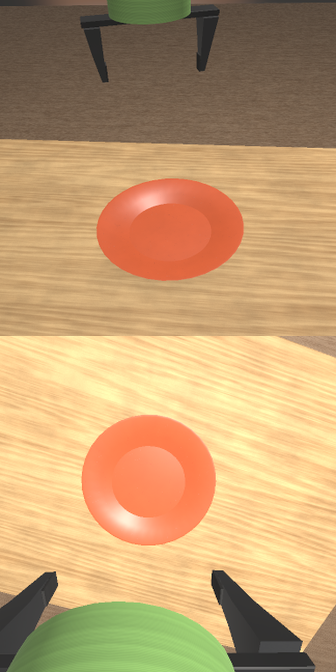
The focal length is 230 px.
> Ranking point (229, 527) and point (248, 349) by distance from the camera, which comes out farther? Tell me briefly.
Point (229, 527), I'd say.
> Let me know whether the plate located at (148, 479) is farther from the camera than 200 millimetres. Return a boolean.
true
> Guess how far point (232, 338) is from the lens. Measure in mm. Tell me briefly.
309 millimetres or so.
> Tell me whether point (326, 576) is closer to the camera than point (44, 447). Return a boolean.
false
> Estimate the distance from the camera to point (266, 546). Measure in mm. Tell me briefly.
Close to 416 millimetres.
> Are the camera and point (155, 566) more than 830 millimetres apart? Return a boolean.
false
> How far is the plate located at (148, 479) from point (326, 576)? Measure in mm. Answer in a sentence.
The distance is about 365 millimetres.
